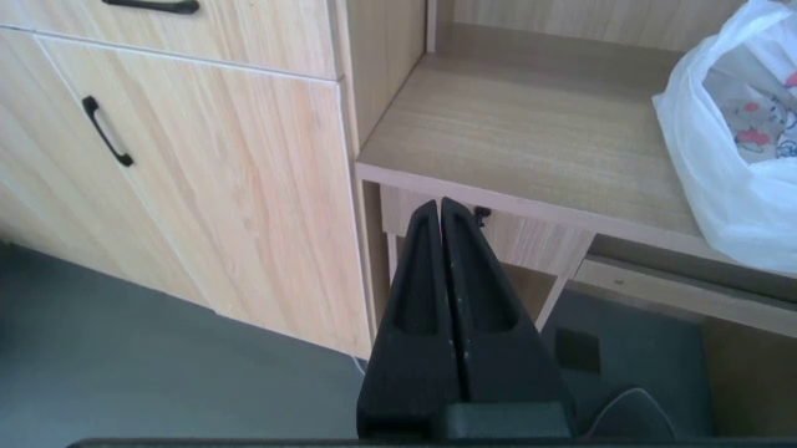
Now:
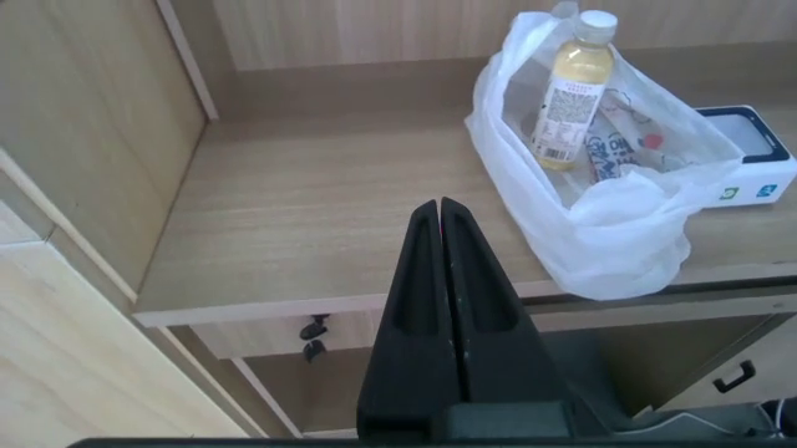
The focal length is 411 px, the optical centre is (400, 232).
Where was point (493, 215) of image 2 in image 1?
[660, 177]
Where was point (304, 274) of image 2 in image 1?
[484, 173]
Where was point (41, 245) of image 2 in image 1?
[333, 86]
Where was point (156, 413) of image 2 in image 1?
[318, 266]
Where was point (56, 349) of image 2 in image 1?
[291, 177]
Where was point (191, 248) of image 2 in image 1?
[401, 133]
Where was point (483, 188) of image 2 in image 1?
[656, 155]
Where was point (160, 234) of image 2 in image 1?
[380, 119]
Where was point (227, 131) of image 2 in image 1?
[440, 63]
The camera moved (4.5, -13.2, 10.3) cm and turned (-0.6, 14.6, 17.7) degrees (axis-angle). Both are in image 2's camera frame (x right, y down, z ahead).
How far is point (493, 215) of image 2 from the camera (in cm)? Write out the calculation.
Same point in image 1: (660, 177)
Lens distortion: small
Corrected for the turn = (660, 177) rotated by (0.6, -14.6, -17.7) degrees = (508, 125)
Shift in y = 125 - 215 = -90 px
Pixels from centre = 125 - 232 = -107 px
Depth = (focal length × move down - pixels from centre × move ahead) / shift = (411 × (-13.2) - (-107) × 10.3) / (-90) = (-5425.2 - (-1102.1)) / (-90) = -4323.1 / (-90) = 48.0 cm
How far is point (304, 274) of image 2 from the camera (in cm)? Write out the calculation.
Same point in image 1: (484, 173)
Lens distortion: small
Corrected for the turn = (484, 173) rotated by (0.6, -14.6, -17.7) degrees = (358, 163)
Shift in y = 163 - 274 = -111 px
Pixels from centre = 163 - 232 = -69 px
Depth = (focal length × move down - pixels from centre × move ahead) / shift = (411 × (-13.2) - (-69) × 10.3) / (-111) = (-5425.2 - (-710.7)) / (-111) = -4714.5 / (-111) = 42.5 cm
